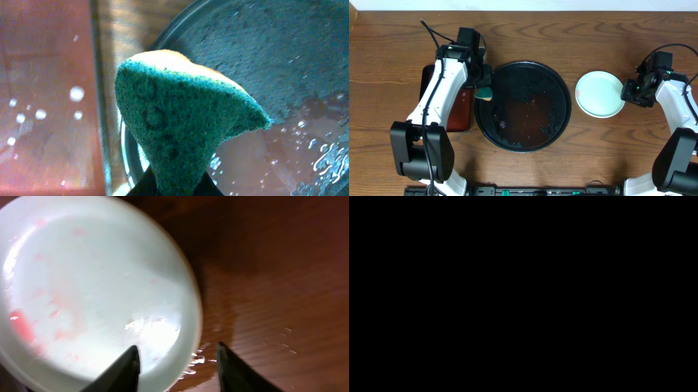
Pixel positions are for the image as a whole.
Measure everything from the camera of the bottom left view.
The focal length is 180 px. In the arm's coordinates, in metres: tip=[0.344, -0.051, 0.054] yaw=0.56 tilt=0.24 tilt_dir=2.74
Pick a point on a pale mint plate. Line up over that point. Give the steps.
Pale mint plate: pixel (93, 294)
Going straight down, the gripper lands at: (181, 321)
Gap right in the picture: about -0.079 m
Gap up in the picture: about 0.019 m
Picture right, in the arm's axes = (cos(yaw), sin(yaw)) = (cos(0.56), sin(0.56)) = (0.847, 0.531)
Picture up, in the arm's axes = (-sin(yaw), cos(yaw)) = (-0.531, 0.847)
Move = gap right * picture right + gap up * picture up = -0.079 * (0.847, 0.531) + 0.019 * (-0.531, 0.847) = (-0.077, -0.026) m
New position = tip + move = (0.344, -0.051) + (-0.077, -0.026) = (0.267, -0.077) m
Distance to move = sqrt((-0.077)^2 + (-0.026)^2) = 0.081 m
Lined up before the move (within 0.02 m)? 0.081 >= 0.02, so no
